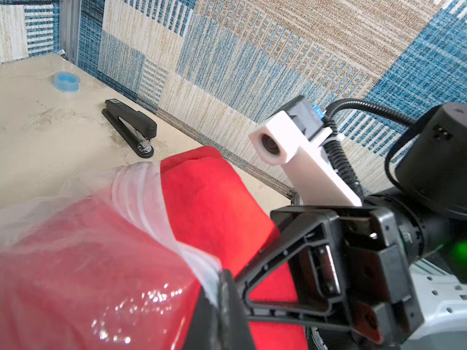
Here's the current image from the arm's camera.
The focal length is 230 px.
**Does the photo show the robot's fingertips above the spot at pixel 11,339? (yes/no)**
yes

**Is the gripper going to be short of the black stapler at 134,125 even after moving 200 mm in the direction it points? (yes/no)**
yes

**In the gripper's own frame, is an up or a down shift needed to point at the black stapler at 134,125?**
down

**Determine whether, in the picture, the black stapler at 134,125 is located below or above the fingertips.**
above

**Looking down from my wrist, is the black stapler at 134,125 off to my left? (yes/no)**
yes

